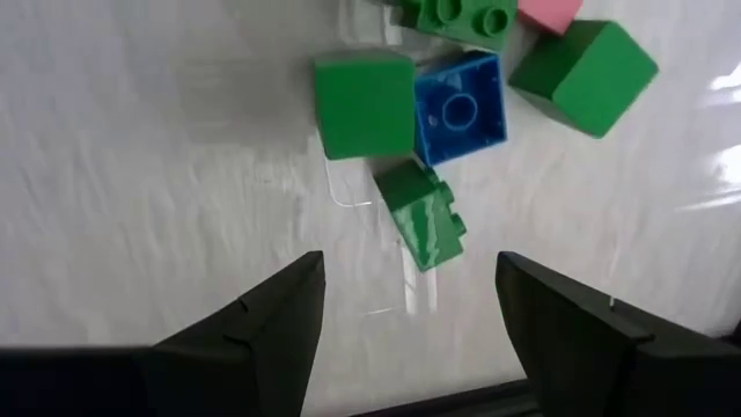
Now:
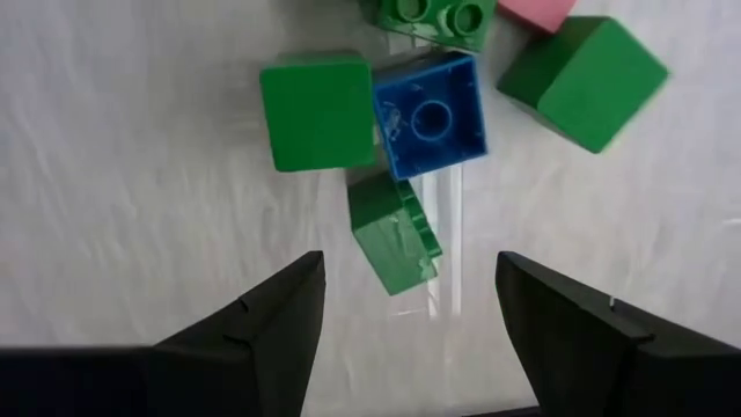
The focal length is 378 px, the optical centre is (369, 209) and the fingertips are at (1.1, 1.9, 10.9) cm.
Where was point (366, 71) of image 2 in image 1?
[411, 68]
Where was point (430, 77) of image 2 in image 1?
[460, 73]
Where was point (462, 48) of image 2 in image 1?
[485, 47]
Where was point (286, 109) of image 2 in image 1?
[337, 102]
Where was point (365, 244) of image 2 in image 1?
[401, 225]
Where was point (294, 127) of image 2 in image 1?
[344, 119]
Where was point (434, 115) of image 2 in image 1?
[461, 107]
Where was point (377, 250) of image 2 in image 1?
[411, 230]
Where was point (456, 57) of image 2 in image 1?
[480, 55]
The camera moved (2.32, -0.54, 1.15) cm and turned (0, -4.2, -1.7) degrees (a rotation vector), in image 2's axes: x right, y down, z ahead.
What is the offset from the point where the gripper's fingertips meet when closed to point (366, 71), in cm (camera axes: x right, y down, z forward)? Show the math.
Match in image 1: (411, 68)
Lens distortion: small
Corrected for the turn = (411, 68) rotated by (0, 4.2, 1.7) degrees = (444, 68)
Shift in x = 444 − 366 = 78 px
Pixels from centre = 444 − 369 = 75 px
Depth = (focal length × move right − pixels from centre × move ahead) / shift = (378 × 2.32 − 75 × 1.15) / 78 = (876.96 − 86.25) / 78 = 790.71 / 78 = 10.1 cm
Right of the camera = (x − centre x) × depth / focal length = (366 − 369) × 10.1 / 378 = -0.1 cm
Down from the camera = (y − centre y) × depth / focal length = (71 − 209) × 10.1 / 378 = -3.7 cm
Offset = (right, down, depth) − fingertips = (-0.1, -3.7, 10.1) − (1.1, 1.9, 10.9) = (-1.2, -5.6, -0.8) cm
Is that point where the fingertips would close? no
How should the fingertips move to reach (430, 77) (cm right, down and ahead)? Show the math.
Match in image 1: (460, 73)
Lens distortion: small
Corrected for the turn = (460, 73) rotated by (0, 4.2, 1.7) degrees = (494, 73)
Shift in x = 494 − 430 = 64 px
Pixels from centre = 494 − 369 = 125 px
Depth = (focal length × move right − pixels from centre × move ahead) / shift = (378 × 2.32 − 125 × 1.15) / 64 = (876.96 − 143.75) / 64 = 733.21 / 64 = 11.5 cm
Right of the camera = (x − centre x) × depth / focal length = (430 − 369) × 11.5 / 378 = 1.9 cm
Down from the camera = (y − centre y) × depth / focal length = (77 − 209) × 11.5 / 378 = -4.0 cm
Offset = (right, down, depth) − fingertips = (1.9, -4.0, 11.5) − (1.1, 1.9, 10.9) = (0.8, -5.9, 0.6) cm
Is that point where the fingertips would close? no
